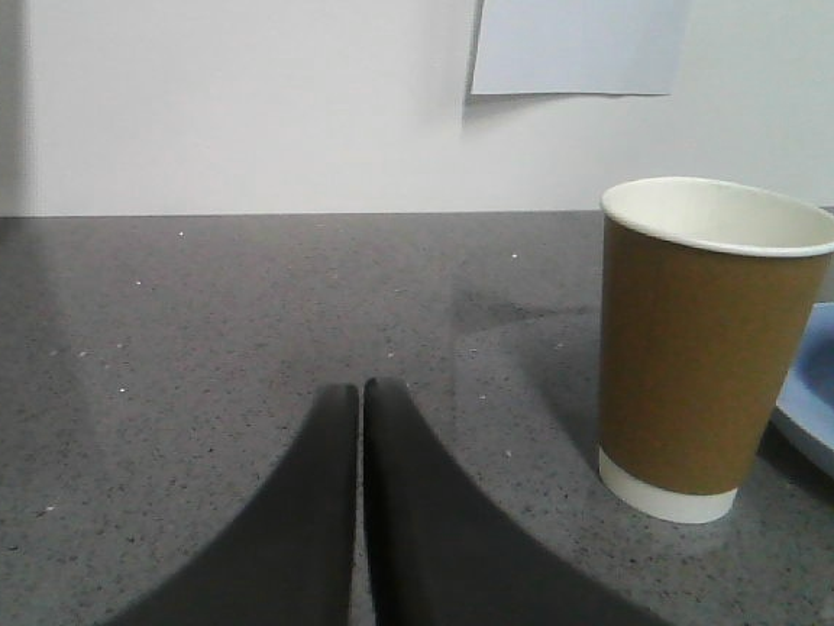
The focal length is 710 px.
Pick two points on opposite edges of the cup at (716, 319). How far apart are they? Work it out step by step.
Real size ≈ 14.6 cm
Endpoints: (715, 518), (718, 182)
Apparent size = √((718 − 715)² + (518 − 182)²) = 336 px
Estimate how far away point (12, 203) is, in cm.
65.4
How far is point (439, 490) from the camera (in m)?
0.081
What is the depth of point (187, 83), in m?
0.630
